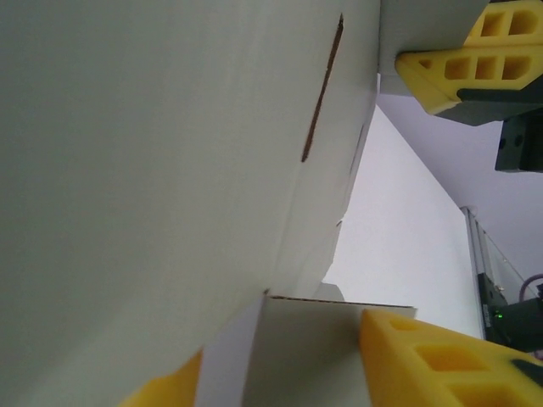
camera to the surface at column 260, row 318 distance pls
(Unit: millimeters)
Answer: 99 mm
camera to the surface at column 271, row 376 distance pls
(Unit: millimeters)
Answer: 103 mm
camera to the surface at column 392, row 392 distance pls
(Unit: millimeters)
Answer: 69 mm
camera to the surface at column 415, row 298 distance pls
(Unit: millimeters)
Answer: 359 mm
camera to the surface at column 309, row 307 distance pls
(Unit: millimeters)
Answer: 104 mm
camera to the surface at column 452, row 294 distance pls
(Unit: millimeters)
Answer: 441 mm
